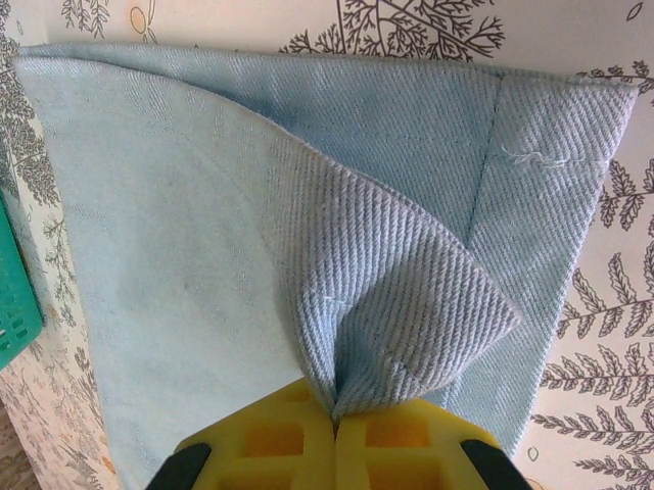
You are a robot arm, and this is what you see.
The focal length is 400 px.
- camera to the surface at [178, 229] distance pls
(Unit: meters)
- 0.174 meters.
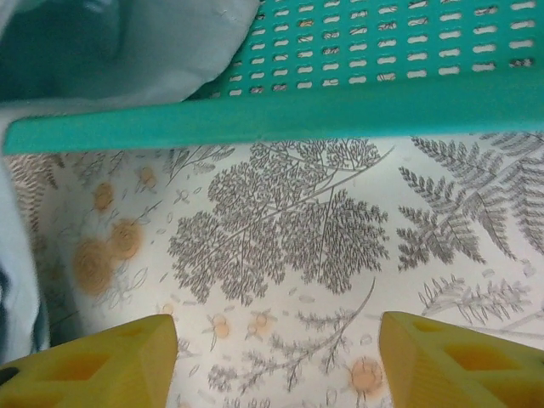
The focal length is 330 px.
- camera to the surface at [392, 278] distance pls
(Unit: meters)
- 0.178 meters.
